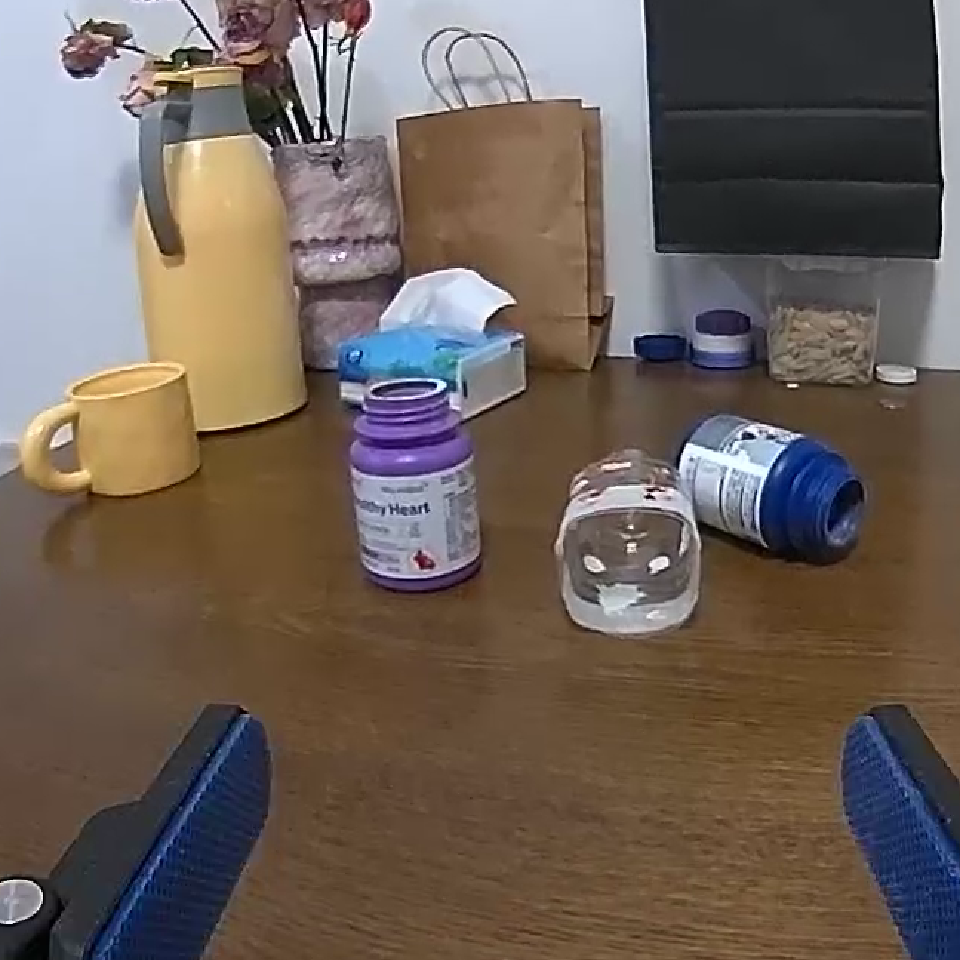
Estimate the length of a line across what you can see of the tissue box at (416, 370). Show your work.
Actual size ≈ 16.3 cm
Endpoints: (336, 368), (526, 375)
Apparent size = √((526 − 336)² + (375 − 368)²) = 190 px
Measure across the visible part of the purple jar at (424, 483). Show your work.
Actual size ≈ 6.0 cm
Endpoints: (353, 489), (474, 480)
Apparent size = √((474 − 353)² + (489 − 480)²) = 121 px
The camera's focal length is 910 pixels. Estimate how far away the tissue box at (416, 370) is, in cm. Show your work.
Distance = focal length × actual size / apparent size = 910 × 16.3 / 190 = 78.1 cm
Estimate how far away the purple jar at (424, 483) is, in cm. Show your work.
Distance = focal length × actual size / apparent size = 910 × 6.0 / 121 = 45.1 cm
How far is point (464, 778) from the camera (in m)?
0.319
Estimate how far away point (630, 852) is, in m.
0.280
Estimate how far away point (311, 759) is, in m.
0.330
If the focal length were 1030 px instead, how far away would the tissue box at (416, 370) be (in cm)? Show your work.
Distance = focal length × actual size / apparent size = 1030 × 16.3 / 190 = 88.4 cm
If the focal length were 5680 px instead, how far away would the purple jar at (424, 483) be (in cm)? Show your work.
Distance = focal length × actual size / apparent size = 5680 × 6.0 / 121 = 281.7 cm
